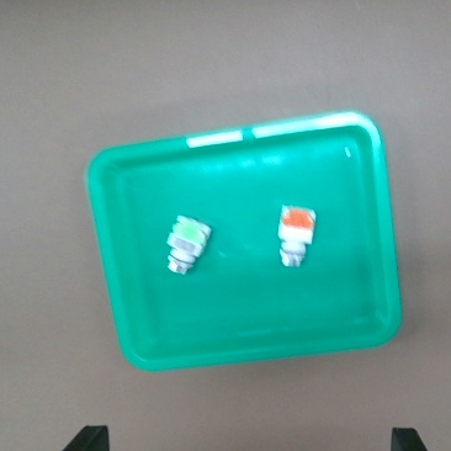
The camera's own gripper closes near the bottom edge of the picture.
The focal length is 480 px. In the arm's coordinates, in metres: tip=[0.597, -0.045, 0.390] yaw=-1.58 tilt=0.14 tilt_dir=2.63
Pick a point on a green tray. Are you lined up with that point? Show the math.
Green tray: at (242, 307)
Going straight down, the gripper lands at: (295, 244)
Gap right in the picture ~ -0.065 m
Gap up in the picture ~ -0.082 m
Picture right, in the arm's axes = (cos(yaw), sin(yaw)) = (cos(-1.58), sin(-1.58)) = (-0.009, -1.000)
Picture up, in the arm's axes = (-sin(yaw), cos(yaw)) = (1.000, -0.009)
Move = gap right * picture right + gap up * picture up = -0.065 * (-0.009, -1.000) + (-0.082) * (1.000, -0.009) = (-0.081, 0.066) m
New position = tip + move = (0.597, -0.045) + (-0.081, 0.066) = (0.516, 0.021) m
Length of the move = sqrt((-0.081)**2 + 0.066**2) = 0.104 m
Lined up (within 0.02 m)? 0.104 >= 0.02, so no
